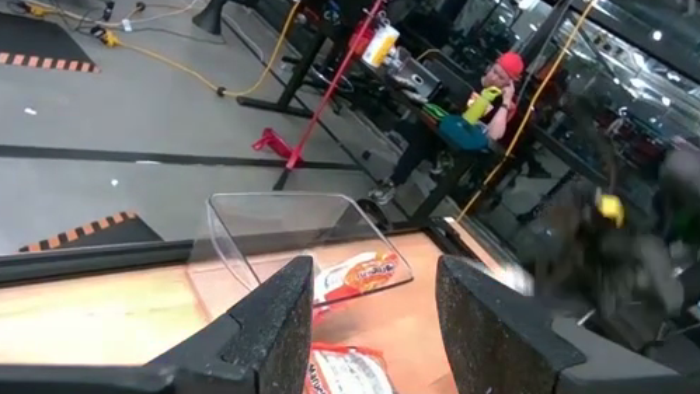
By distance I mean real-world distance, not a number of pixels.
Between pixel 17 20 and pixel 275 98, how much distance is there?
1514 millimetres

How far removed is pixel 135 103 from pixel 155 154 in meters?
0.400

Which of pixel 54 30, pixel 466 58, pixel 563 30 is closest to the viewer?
pixel 54 30

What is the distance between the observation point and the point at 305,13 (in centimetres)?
242.6

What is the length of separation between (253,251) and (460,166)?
186.6cm

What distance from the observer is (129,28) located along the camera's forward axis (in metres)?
2.712

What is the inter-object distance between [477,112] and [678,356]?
58.25 inches

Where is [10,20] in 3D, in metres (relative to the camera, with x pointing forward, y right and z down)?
(2.103, -1.645, -0.856)

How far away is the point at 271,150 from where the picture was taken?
2.598 m

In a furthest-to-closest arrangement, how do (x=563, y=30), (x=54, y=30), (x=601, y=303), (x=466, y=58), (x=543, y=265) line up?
(x=466, y=58) → (x=563, y=30) → (x=54, y=30) → (x=543, y=265) → (x=601, y=303)

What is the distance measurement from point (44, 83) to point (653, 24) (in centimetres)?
358.6

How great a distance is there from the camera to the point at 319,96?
353.4 cm

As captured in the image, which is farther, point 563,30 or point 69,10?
point 563,30

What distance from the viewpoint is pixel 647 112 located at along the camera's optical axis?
311.2 centimetres

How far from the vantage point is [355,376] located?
0.460m

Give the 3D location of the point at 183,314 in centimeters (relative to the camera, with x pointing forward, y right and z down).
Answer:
(44.5, -16.6, 11.7)

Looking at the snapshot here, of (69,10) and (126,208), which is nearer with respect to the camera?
(126,208)

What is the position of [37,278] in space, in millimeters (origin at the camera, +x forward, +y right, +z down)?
(383, -273, 71)

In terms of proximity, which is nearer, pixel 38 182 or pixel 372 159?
pixel 38 182

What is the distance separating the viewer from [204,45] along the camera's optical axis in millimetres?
3175

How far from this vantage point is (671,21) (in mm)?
3011

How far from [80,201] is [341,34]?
1490 mm

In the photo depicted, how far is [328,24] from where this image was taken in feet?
7.659
